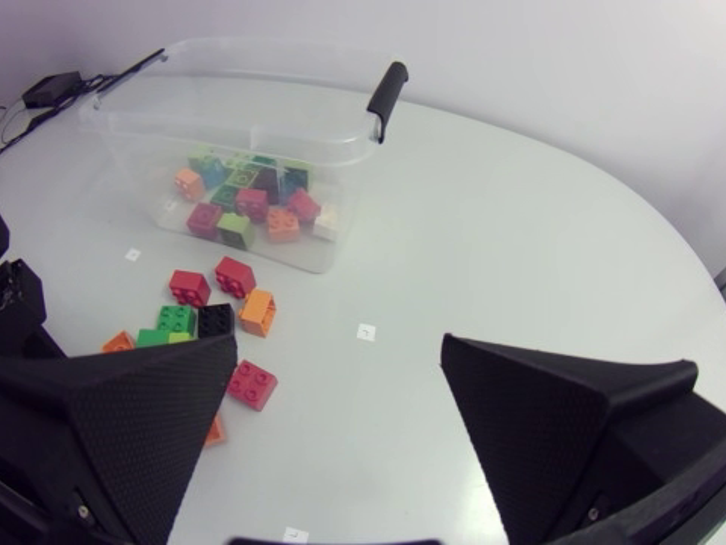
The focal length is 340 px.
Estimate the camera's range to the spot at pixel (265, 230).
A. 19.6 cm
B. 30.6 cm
B. 30.6 cm
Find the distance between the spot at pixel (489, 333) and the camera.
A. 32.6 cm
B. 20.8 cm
A. 32.6 cm
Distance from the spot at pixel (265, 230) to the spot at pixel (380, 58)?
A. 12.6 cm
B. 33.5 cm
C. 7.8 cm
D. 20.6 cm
D. 20.6 cm
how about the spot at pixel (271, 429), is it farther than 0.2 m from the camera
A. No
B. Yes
B. Yes
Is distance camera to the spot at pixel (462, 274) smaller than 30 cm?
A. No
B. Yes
A. No
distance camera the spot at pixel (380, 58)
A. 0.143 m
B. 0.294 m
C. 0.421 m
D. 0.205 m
B. 0.294 m
